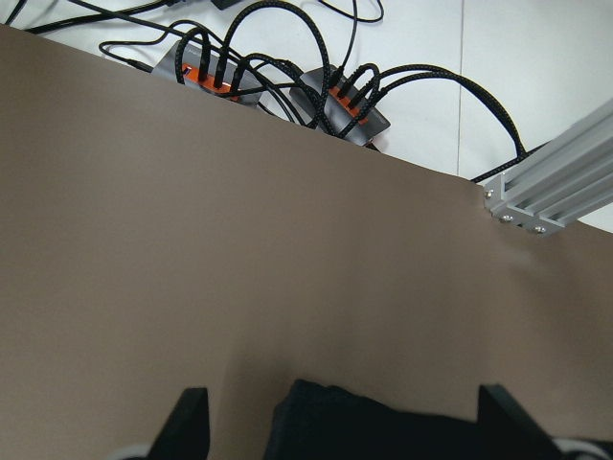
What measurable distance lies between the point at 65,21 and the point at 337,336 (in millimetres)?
372

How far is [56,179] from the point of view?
0.944 ft

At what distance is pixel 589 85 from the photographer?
2.215 ft

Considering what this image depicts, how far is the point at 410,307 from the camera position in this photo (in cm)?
33.3

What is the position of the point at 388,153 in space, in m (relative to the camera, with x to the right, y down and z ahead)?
(0.089, -0.086, 0.490)

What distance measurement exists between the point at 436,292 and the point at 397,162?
118mm

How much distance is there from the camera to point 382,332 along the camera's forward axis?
316 millimetres

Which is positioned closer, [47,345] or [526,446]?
[526,446]

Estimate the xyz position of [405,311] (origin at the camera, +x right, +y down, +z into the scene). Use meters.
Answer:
(0.073, 0.059, 0.329)

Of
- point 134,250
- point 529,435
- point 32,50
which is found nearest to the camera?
point 529,435

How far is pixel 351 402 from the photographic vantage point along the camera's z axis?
0.940ft

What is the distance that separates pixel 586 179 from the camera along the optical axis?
0.336 metres

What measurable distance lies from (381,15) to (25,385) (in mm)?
558

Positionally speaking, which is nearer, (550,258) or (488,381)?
(488,381)

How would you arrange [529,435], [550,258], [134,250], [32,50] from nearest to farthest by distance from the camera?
[529,435], [134,250], [32,50], [550,258]

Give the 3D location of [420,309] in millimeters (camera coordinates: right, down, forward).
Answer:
(85, 58, 335)

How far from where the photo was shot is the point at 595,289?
39.9 centimetres

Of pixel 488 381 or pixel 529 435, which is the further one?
pixel 488 381

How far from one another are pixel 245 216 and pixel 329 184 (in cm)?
7.6

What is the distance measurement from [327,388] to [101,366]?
13.6 cm

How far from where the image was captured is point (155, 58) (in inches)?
16.79

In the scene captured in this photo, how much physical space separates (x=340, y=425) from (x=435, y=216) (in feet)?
0.623

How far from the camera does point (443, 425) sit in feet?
0.977
